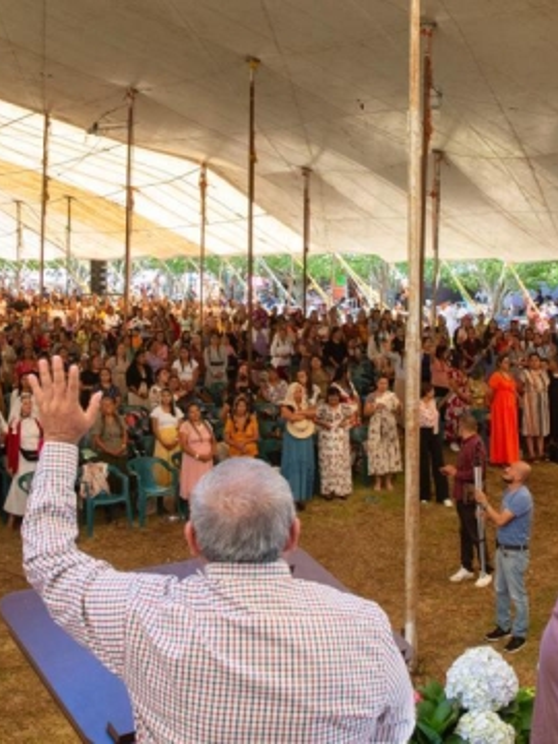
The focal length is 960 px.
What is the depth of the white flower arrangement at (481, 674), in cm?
258.2
